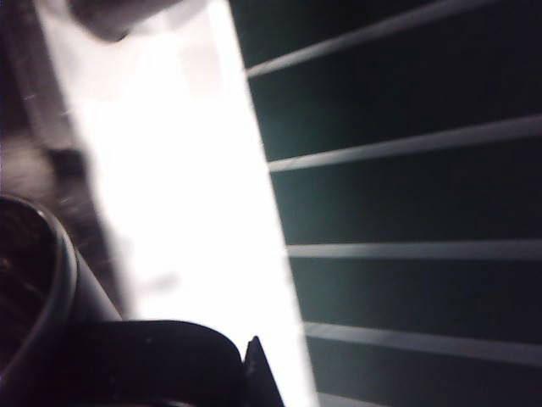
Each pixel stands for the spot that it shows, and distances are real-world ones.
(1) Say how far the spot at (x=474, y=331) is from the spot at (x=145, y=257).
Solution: roughly 9.8 in
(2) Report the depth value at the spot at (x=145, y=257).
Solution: roughly 11.5 in
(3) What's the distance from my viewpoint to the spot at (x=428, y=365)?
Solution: roughly 12.2 in
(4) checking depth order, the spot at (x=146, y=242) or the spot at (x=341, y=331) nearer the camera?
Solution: the spot at (x=146, y=242)
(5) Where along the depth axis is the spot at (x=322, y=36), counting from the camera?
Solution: roughly 10.8 in
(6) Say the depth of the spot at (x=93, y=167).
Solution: roughly 10.3 in
